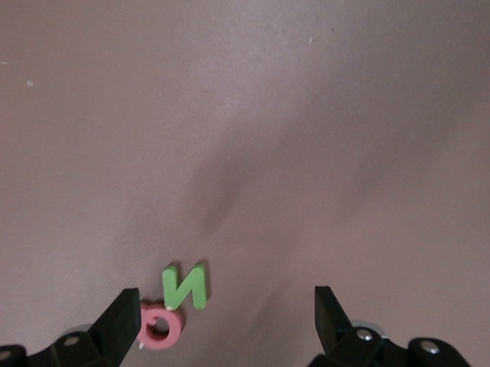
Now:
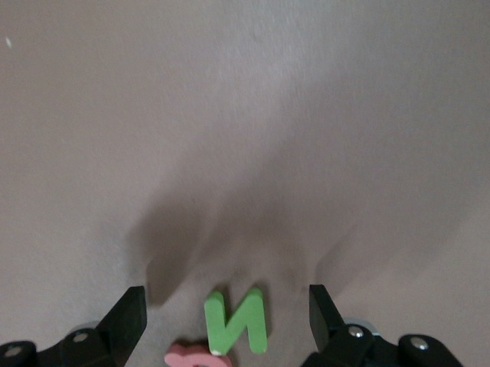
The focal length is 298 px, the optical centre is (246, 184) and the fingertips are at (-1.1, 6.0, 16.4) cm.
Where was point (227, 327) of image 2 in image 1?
[178, 290]
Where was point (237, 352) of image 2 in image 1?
[184, 307]
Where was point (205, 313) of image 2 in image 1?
[163, 280]
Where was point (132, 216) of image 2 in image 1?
[113, 210]
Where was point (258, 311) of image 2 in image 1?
[200, 279]
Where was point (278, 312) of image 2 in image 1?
[215, 281]
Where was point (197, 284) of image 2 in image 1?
[159, 260]
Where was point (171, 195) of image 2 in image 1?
[142, 196]
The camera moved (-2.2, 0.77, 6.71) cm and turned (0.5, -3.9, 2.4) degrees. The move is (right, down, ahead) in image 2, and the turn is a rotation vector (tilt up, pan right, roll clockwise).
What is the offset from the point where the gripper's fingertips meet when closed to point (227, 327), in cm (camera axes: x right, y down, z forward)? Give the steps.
Match in image 1: (178, 290)
Lens distortion: small
With the camera's turn undone = (178, 290) rotated by (-0.5, 3.9, -2.4) degrees = (203, 294)
Shift in y = 294 - 327 = -33 px
Pixels from centre = 294 - 184 = 110 px
Depth = (focal length * move down - pixels from centre * move ahead) / shift = (298 * 0.77 - 110 * 6.71) / (-33) = (229.46 - 738.1) / (-33) = -508.64 / (-33) = 15.4 cm
Right of the camera = (x - centre x) * depth / focal length = (227 - 246) * 15.4 / 298 = -1.0 cm
Down from the camera = (y - centre y) * depth / focal length = (327 - 184) * 15.4 / 298 = 7.4 cm
Offset = (right, down, depth) - fingertips = (-1.0, 7.4, 15.4) - (-1.1, 6.0, 16.4) = (0.1, 1.4, -1.0) cm
Between the fingers? maybe
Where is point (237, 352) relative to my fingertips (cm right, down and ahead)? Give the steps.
Match in image 1: (184, 307)
Lens distortion: small
With the camera's turn undone = (184, 307) rotated by (-0.5, 3.9, -2.4) degrees = (210, 311)
Shift in y = 311 - 352 = -41 px
Pixels from centre = 311 - 184 = 127 px
Depth = (focal length * move down - pixels from centre * move ahead) / shift = (298 * 0.77 - 127 * 6.71) / (-41) = (229.46 - 852.17) / (-41) = -622.71 / (-41) = 15.2 cm
Right of the camera = (x - centre x) * depth / focal length = (237 - 246) * 15.2 / 298 = -0.5 cm
Down from the camera = (y - centre y) * depth / focal length = (352 - 184) * 15.2 / 298 = 8.6 cm
Offset = (right, down, depth) - fingertips = (-0.5, 8.6, 15.2) - (-1.1, 6.0, 16.4) = (0.6, 2.6, -1.2) cm
Between the fingers? no
